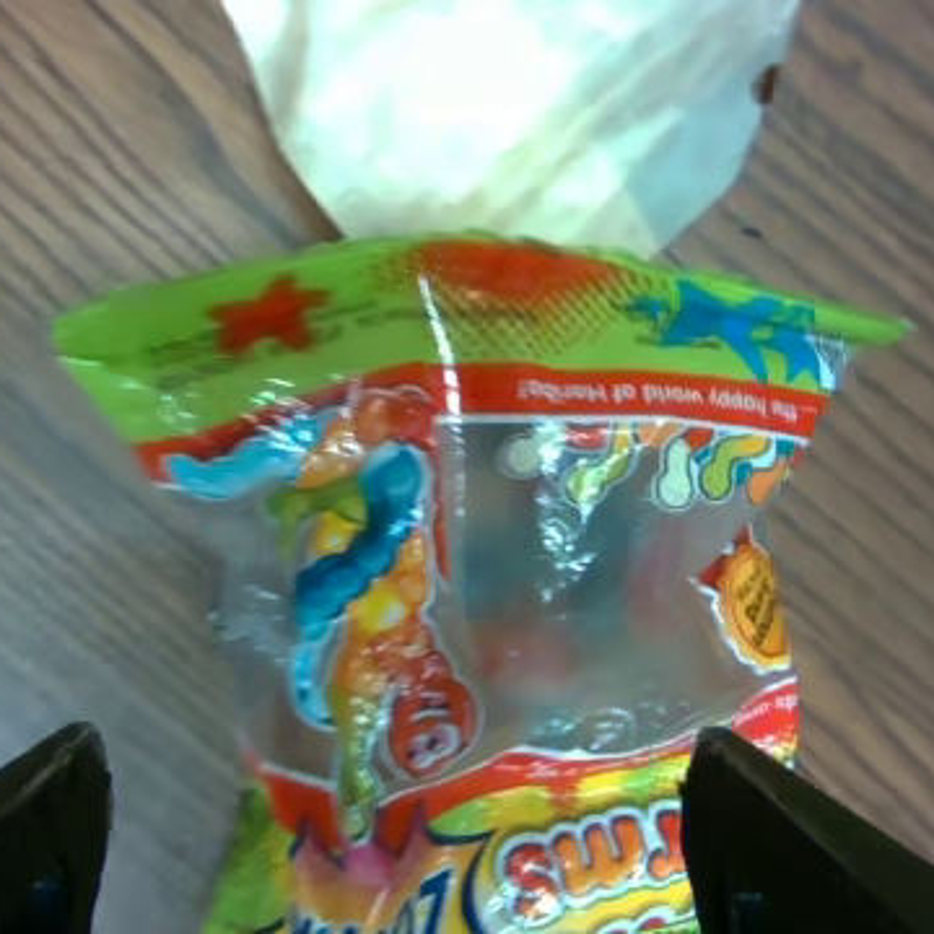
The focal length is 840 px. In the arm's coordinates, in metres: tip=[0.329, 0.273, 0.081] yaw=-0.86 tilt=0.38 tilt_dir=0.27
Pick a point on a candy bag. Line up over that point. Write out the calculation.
Candy bag: at (476, 572)
Where the gripper would land: (351, 662)
Offset right in the image: about 0.020 m
Offset up in the image: about 0.014 m
Image right, in the arm's axes = (cos(yaw), sin(yaw)) = (cos(-0.86), sin(-0.86)) = (0.652, -0.758)
Image up, in the arm's axes = (-sin(yaw), cos(yaw)) = (0.758, 0.652)
Move = offset right * image right + offset up * image up = 0.020 * (0.652, -0.758) + 0.014 * (0.758, 0.652) = (0.024, -0.006) m
Target = tip + move = (0.329, 0.273) + (0.024, -0.006) = (0.353, 0.267) m
Length of the move = sqrt(0.024^2 + (-0.006)^2) = 0.025 m
Lined up before the move (within 0.02 m)? 0.025 >= 0.02, so no
